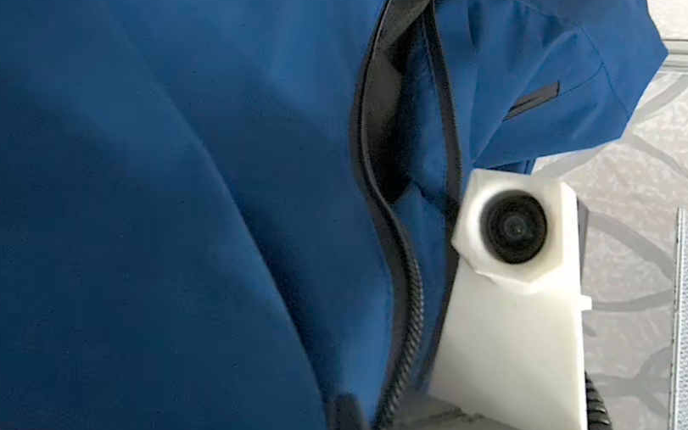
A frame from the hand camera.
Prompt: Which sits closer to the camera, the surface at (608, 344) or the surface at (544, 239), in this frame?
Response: surface at (544, 239)

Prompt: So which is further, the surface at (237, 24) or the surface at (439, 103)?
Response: surface at (439, 103)

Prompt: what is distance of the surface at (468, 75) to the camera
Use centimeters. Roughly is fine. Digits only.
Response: 33

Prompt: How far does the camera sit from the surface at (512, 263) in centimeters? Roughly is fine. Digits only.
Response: 19

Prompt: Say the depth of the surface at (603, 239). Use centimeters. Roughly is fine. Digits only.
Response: 83

